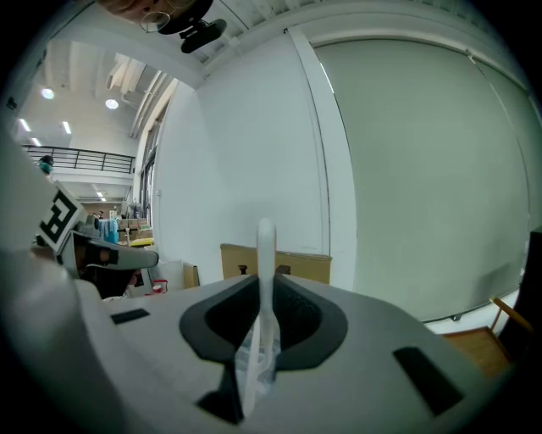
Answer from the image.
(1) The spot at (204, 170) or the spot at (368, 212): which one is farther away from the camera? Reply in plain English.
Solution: Of the spot at (204, 170) and the spot at (368, 212), the camera is farther from the spot at (204, 170).
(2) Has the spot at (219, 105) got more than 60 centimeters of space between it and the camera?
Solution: yes
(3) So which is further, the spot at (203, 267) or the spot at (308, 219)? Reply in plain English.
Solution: As for the spot at (203, 267) and the spot at (308, 219), the farther away is the spot at (203, 267).
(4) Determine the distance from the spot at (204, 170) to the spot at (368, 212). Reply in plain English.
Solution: Straight-line distance, the spot at (204, 170) to the spot at (368, 212): 102 centimeters.
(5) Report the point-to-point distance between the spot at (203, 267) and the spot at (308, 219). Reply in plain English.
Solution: Going straight from the spot at (203, 267) to the spot at (308, 219) covers 83 centimeters.
